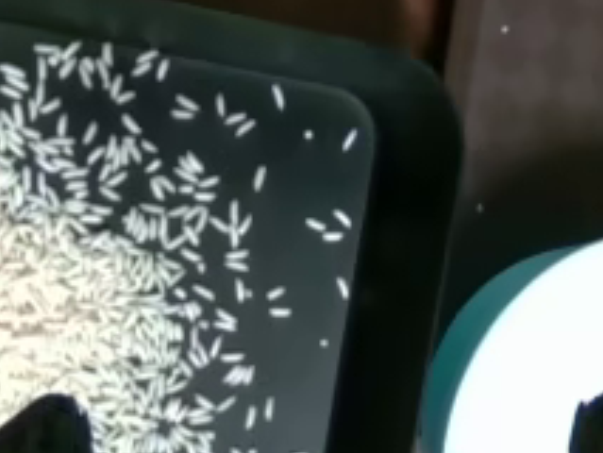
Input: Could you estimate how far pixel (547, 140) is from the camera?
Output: 28.7cm.
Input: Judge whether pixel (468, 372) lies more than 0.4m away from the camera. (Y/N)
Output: N.
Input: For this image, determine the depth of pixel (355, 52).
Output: 23.8cm.
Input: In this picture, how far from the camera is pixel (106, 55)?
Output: 25.0cm.
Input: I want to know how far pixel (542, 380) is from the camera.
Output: 29.0cm.
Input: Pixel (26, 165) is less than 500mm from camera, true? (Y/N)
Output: Y.
